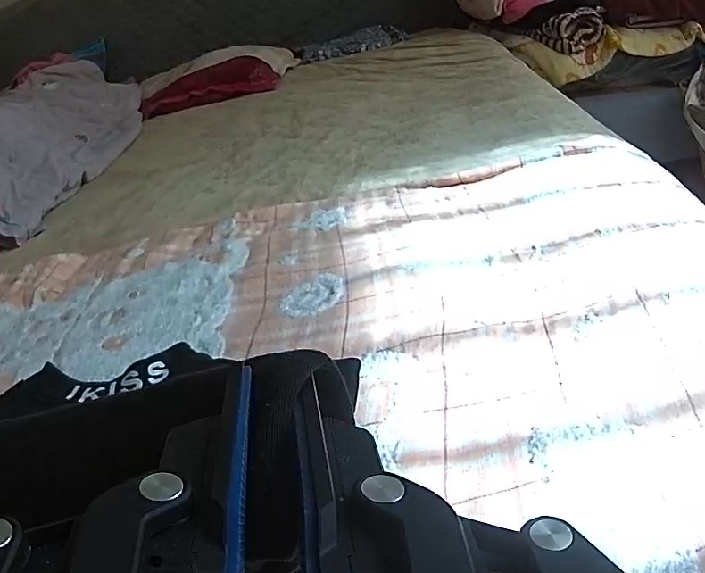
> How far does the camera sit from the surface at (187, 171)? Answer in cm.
Roughly 96.6 cm.
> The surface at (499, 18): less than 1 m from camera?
no
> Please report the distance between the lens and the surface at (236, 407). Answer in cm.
I'd say 10.1 cm.
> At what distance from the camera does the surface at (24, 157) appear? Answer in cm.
Looks like 97.4 cm.
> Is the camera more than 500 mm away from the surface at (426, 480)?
no
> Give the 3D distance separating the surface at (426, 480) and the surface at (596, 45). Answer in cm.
My estimate is 141.1 cm.
